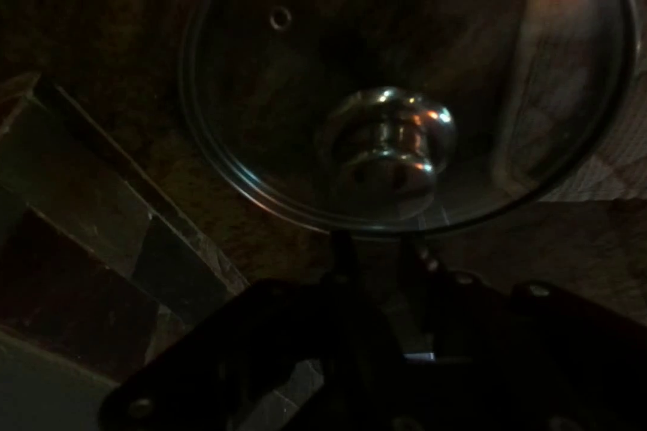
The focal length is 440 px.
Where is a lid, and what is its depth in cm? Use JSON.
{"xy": [404, 66], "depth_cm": 19.4}
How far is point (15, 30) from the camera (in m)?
0.200
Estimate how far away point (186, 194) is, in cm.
28.6
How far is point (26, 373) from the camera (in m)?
0.193
